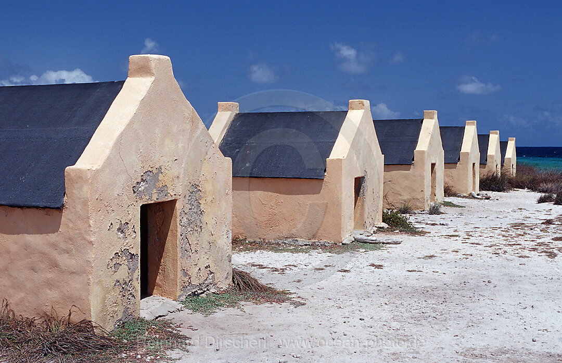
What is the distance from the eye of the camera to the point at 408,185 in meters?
20.1

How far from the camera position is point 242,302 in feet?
26.1

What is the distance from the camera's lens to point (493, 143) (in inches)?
1309

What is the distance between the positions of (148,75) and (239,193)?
23.2 feet

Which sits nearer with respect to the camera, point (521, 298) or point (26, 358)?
point (26, 358)

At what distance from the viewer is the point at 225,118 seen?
52.1 ft

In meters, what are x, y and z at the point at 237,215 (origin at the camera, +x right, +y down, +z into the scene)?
(-1.13, 0.88, 13.81)

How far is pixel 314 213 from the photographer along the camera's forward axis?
13016mm

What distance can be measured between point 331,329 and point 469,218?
13.0 meters

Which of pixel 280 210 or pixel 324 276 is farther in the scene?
pixel 280 210

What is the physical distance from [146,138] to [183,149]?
35.0 inches

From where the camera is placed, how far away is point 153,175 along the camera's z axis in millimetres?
6805

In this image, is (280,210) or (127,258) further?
(280,210)

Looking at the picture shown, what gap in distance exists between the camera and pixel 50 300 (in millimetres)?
5910

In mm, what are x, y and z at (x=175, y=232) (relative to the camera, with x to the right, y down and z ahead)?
(-1447, 700, 7363)

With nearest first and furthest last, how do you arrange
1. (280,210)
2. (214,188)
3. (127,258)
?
(127,258) < (214,188) < (280,210)

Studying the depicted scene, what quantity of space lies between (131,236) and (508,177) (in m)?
30.6

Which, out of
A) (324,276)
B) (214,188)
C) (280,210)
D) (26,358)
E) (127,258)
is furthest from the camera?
(280,210)

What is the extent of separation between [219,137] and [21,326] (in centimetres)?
986

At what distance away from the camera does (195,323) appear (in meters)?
6.88

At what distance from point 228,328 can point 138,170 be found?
2.27 metres

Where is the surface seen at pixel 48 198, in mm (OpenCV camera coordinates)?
(-2494, 184, 5742)

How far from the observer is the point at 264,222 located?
533 inches
